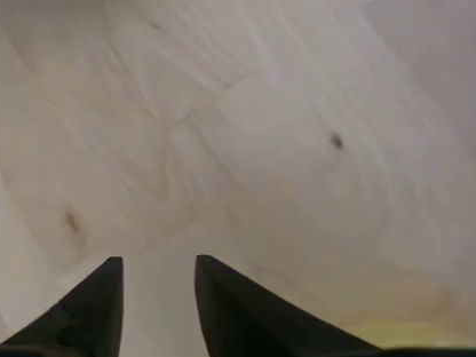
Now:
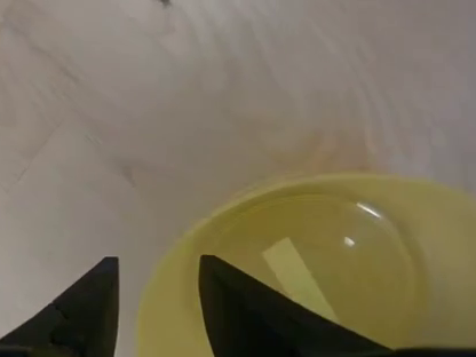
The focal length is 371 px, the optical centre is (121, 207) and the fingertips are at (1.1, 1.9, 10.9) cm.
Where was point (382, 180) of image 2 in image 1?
out of view
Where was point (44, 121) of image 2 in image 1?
[191, 207]
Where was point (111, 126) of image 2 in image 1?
[254, 229]
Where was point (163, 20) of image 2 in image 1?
[333, 159]
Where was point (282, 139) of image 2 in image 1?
[413, 288]
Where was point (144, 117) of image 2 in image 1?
[288, 230]
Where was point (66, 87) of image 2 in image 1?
[223, 185]
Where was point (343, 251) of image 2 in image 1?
out of view
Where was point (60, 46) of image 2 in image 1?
[228, 151]
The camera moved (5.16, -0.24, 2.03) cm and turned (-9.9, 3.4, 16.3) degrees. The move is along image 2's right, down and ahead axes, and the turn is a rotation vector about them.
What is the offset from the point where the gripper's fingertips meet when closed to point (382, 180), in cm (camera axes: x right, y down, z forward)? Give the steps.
In image 1: out of view, so can't triangulate
Estimated depth ≈ 13.3 cm
Right of the camera = (x - centre x) * depth / focal length = (382 - 121) * 13.3 / 371 = 9.4 cm
Down from the camera = (y - centre y) * depth / focal length = (180 - 207) * 13.3 / 371 = -1.0 cm
From the fingertips = (right, down, depth) - fingertips = (9.4, -1.0, 13.3) - (1.1, 1.9, 10.9) = (8.3, -2.9, 2.4) cm
Would the fingertips close on that exact spot? no
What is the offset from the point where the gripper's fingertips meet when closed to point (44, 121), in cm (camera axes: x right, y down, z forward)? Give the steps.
In image 1: (191, 207)
Lens distortion: small
With the camera's turn undone = (191, 207) rotated by (9.9, -3.4, -16.3) degrees = (158, 127)
Disparity in x = 158 - 44 = 114 px
Pixels from centre = 158 - 121 = 37 px
Depth = (focal length * move right - pixels from centre * move ahead) / disparity = (371 * 5.16 - 37 * 2.03) / 114 = (1914.36 - 75.11) / 114 = 1839.25 / 114 = 16.1 cm
Right of the camera = (x - centre x) * depth / focal length = (44 - 121) * 16.1 / 371 = -3.3 cm
Down from the camera = (y - centre y) * depth / focal length = (121 - 207) * 16.1 / 371 = -3.7 cm
From the fingertips = (right, down, depth) - fingertips = (-3.3, -3.7, 16.1) - (1.1, 1.9, 10.9) = (-4.4, -5.6, 5.2) cm
Would the fingertips close on that exact spot? no
